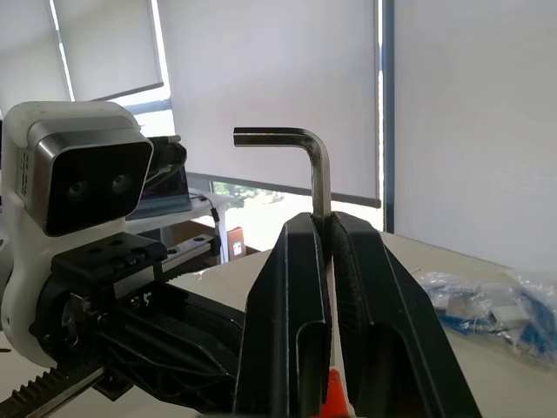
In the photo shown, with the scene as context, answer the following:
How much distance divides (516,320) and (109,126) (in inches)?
20.64

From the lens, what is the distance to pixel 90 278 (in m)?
0.122

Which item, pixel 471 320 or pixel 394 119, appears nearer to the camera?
pixel 471 320

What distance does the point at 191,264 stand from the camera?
0.579 ft

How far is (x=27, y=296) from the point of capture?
0.136 m

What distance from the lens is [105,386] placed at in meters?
0.132

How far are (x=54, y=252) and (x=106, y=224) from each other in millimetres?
23

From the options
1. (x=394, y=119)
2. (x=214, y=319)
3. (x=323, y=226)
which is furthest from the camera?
(x=394, y=119)

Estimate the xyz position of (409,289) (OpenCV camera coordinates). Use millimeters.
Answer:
(26, 15, 65)

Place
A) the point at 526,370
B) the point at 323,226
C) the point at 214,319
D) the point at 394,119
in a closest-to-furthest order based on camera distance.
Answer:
the point at 323,226 → the point at 214,319 → the point at 526,370 → the point at 394,119

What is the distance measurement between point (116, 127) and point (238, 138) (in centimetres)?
6.5

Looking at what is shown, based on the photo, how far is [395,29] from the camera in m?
0.843

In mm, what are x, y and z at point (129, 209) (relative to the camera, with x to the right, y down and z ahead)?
(-62, 0, 150)

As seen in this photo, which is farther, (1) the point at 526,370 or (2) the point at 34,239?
(1) the point at 526,370

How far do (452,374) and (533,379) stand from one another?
0.441 metres

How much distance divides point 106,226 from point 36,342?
0.054 metres

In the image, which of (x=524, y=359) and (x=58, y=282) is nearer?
(x=58, y=282)

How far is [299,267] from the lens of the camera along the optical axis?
6.9 cm

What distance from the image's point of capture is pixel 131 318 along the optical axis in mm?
126

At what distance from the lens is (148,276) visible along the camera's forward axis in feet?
0.474

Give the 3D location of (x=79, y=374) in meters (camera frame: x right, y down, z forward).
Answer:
(-0.072, 0.062, 0.128)

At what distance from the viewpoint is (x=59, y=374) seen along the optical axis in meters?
0.127
